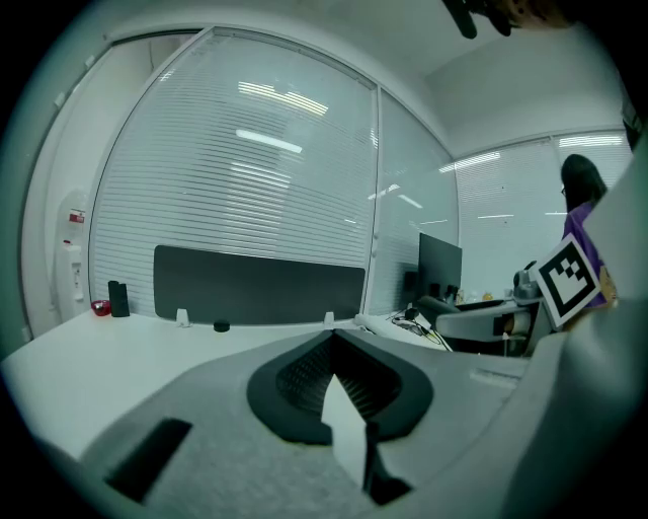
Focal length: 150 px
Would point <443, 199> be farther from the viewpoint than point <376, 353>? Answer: Yep.
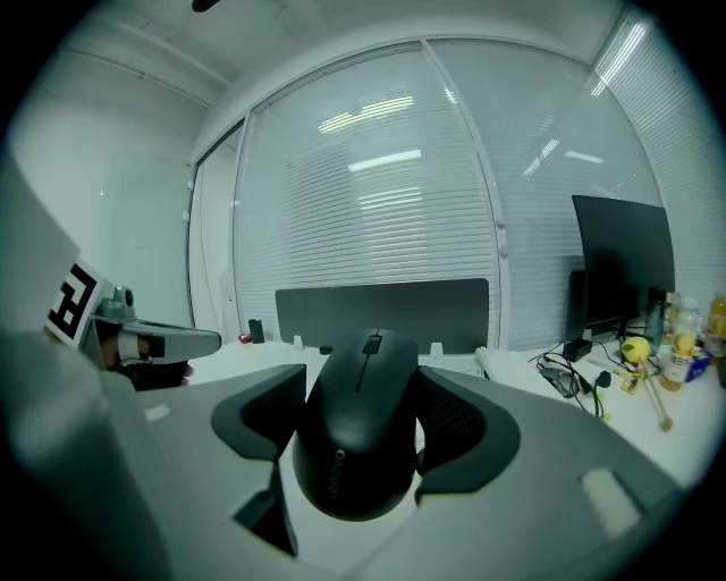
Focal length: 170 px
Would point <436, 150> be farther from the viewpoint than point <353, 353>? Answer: Yep.
